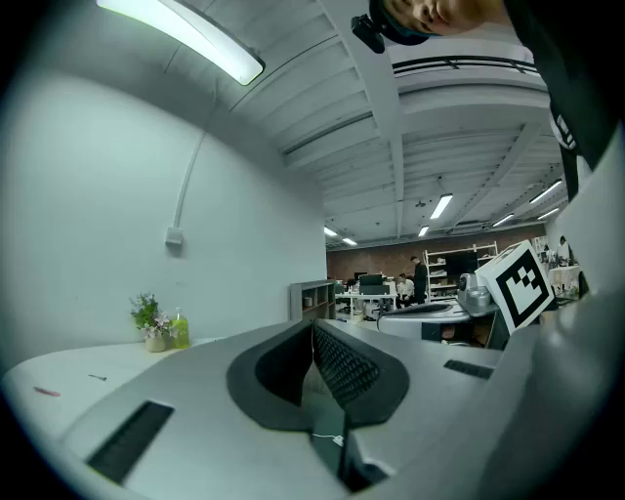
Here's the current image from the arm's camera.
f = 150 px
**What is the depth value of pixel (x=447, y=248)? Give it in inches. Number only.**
158

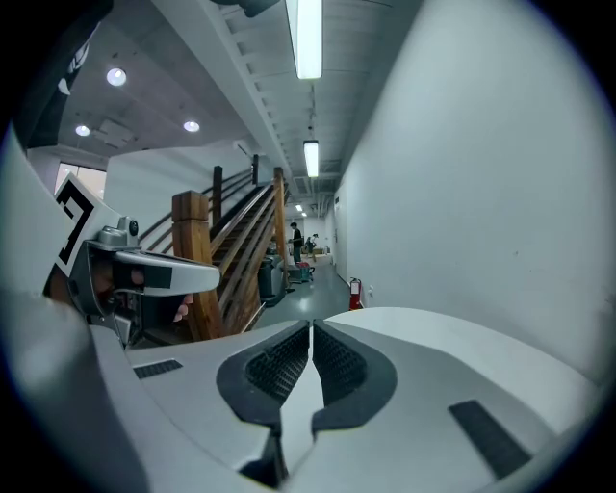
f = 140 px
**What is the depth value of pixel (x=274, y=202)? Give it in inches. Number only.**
99

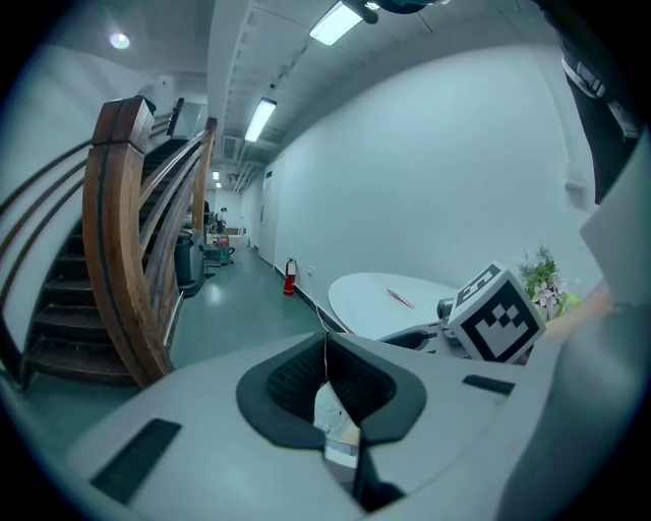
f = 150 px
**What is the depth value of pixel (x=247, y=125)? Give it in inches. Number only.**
87

